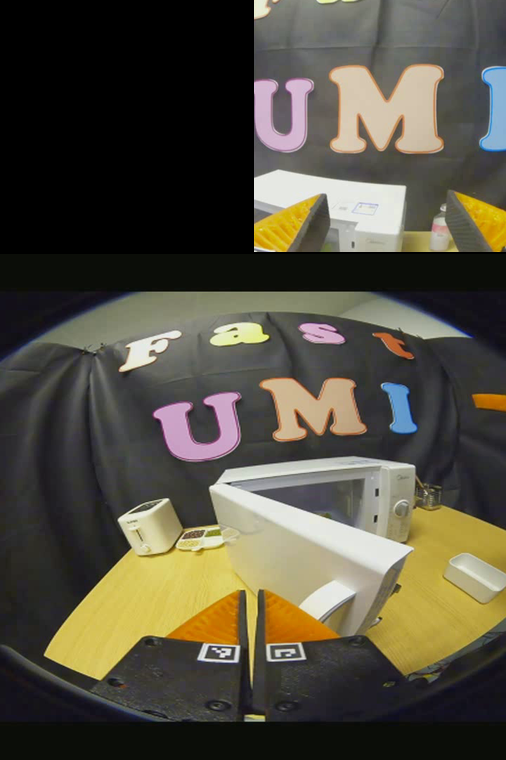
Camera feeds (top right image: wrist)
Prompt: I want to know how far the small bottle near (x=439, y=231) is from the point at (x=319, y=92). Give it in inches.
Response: roughly 24.4 in

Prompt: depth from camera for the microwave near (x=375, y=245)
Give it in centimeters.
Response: roughly 35.7 cm

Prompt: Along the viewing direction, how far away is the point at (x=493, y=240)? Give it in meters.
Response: roughly 0.088 m

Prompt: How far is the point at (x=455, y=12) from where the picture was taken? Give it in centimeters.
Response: roughly 65.5 cm

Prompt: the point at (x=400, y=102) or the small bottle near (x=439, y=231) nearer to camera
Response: the small bottle near (x=439, y=231)

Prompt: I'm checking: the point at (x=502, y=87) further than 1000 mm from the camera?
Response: no

